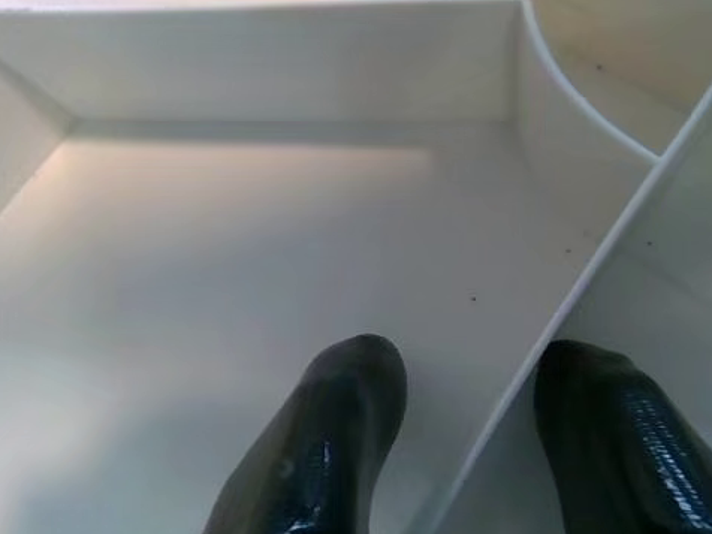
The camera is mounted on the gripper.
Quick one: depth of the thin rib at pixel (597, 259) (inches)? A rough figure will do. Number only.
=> 3
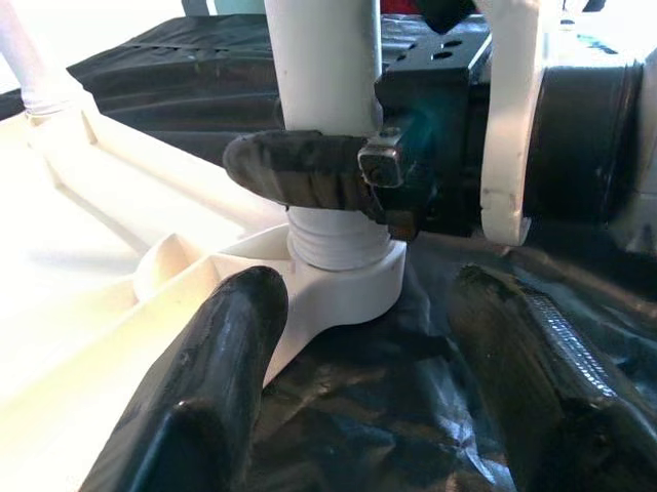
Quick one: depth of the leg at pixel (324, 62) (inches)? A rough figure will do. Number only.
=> 4
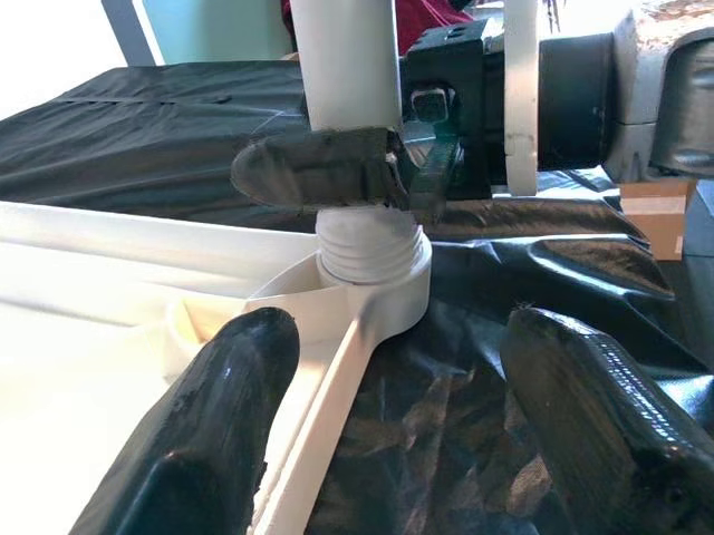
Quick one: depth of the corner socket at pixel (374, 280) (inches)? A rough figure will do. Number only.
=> 7
